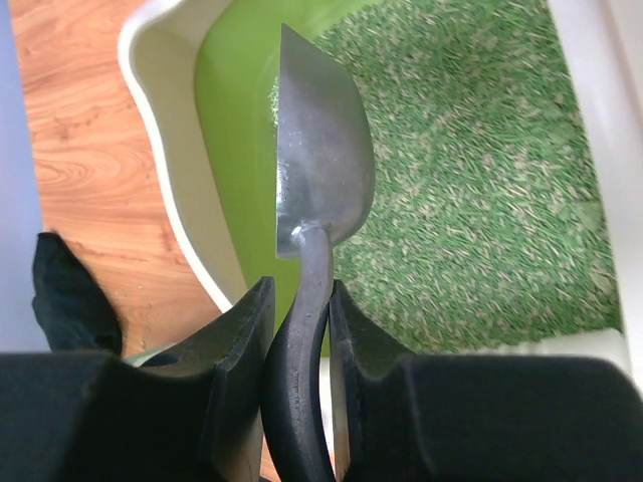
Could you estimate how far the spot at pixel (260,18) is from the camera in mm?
300 millimetres
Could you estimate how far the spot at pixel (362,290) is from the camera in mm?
347 millimetres
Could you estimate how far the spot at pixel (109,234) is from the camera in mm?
559 millimetres
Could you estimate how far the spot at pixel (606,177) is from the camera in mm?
142 millimetres
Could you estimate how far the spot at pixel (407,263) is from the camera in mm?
320 millimetres
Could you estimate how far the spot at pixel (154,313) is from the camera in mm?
534 millimetres
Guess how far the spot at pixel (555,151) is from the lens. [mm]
253 millimetres
